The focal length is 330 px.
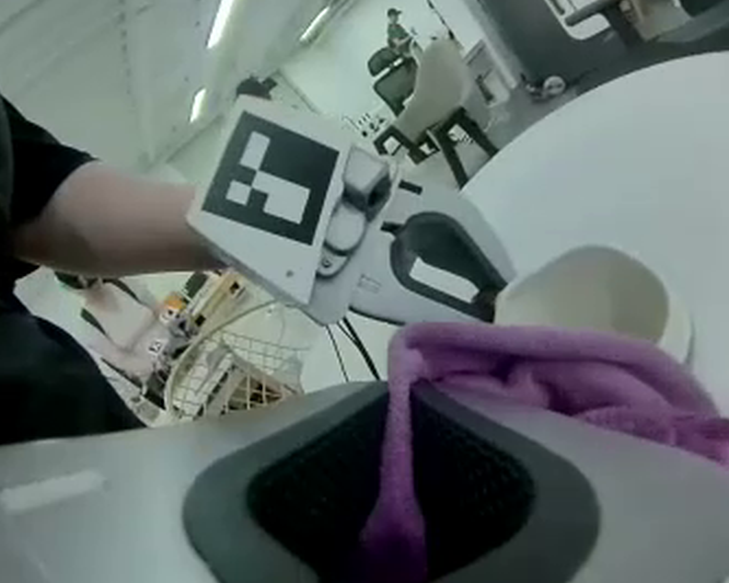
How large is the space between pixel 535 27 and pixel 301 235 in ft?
7.30

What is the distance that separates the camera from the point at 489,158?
0.92 m

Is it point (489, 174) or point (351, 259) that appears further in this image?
point (489, 174)

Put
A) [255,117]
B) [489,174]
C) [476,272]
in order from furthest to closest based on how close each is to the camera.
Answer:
[489,174] > [476,272] > [255,117]

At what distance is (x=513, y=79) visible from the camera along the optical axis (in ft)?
7.28

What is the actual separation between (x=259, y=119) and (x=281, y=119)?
0.035 ft

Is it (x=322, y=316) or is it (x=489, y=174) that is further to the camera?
(x=489, y=174)

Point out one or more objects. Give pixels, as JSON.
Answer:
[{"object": "cloth", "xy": [592, 380]}]

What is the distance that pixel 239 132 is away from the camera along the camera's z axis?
142 millimetres

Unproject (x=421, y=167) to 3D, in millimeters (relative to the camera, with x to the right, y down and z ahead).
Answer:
(225, -493, 1252)

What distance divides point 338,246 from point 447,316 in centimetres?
7.4

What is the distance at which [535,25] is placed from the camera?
1.41m

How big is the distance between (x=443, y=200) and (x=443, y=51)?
1006 millimetres

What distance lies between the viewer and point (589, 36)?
131.9 centimetres

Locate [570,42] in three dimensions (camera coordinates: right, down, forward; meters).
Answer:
(1.218, -1.441, 1.399)

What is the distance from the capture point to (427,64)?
979 mm

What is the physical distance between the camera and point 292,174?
0.488ft

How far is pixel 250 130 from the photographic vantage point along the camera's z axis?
14.3 centimetres
